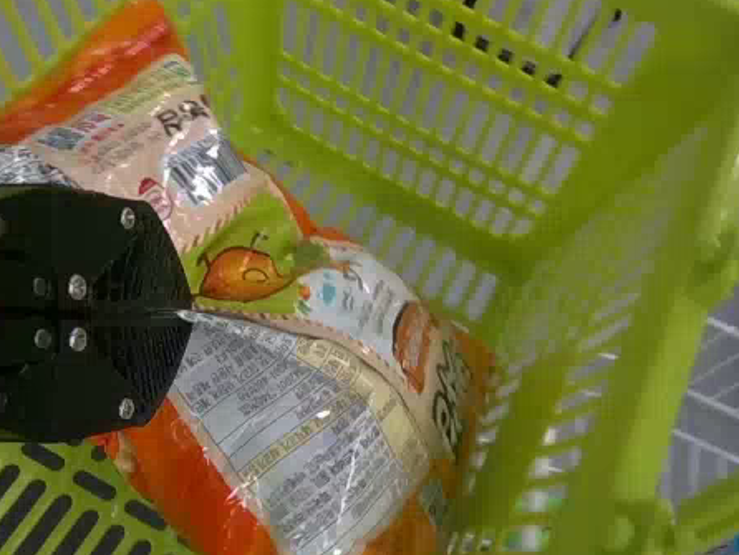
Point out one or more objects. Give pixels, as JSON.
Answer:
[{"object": "orange snack bag", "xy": [313, 453]}]

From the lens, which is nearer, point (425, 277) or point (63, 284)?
point (63, 284)

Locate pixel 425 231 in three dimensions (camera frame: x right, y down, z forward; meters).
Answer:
(0.033, -0.027, 0.383)

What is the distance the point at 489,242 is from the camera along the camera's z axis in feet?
1.202

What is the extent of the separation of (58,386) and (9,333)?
1.5 cm

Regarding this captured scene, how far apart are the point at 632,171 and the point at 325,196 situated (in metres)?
0.177

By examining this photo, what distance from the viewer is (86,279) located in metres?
0.133

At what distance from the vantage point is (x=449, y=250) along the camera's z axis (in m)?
0.378

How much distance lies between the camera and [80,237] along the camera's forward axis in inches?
5.19

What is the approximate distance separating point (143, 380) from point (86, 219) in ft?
0.126

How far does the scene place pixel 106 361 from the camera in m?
0.136

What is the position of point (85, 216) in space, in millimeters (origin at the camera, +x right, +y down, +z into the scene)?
(-56, -12, 133)

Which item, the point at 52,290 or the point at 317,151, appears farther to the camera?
the point at 317,151

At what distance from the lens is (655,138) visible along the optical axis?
0.264 metres

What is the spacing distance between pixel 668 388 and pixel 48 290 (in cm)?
13.5

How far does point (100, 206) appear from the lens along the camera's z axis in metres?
0.137

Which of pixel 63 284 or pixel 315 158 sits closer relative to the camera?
pixel 63 284

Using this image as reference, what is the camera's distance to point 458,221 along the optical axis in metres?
0.370
